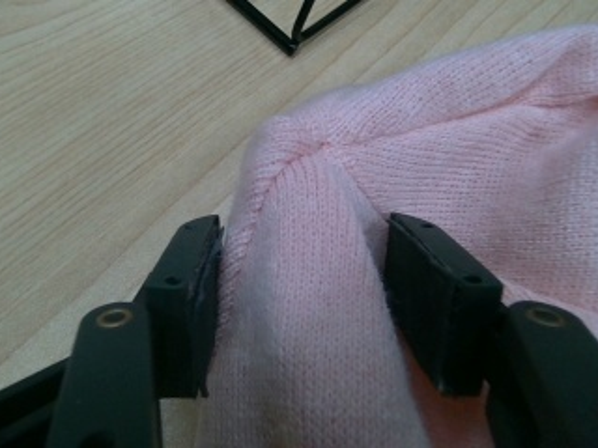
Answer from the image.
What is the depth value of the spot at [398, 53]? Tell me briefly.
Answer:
Relative to the camera, the spot at [398, 53] sits at a depth of 15.5cm.
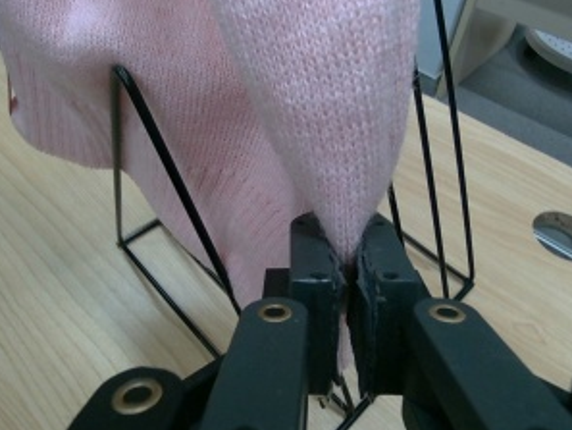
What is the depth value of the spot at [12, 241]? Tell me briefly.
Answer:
Relative to the camera, the spot at [12, 241] sits at a depth of 29.9cm.
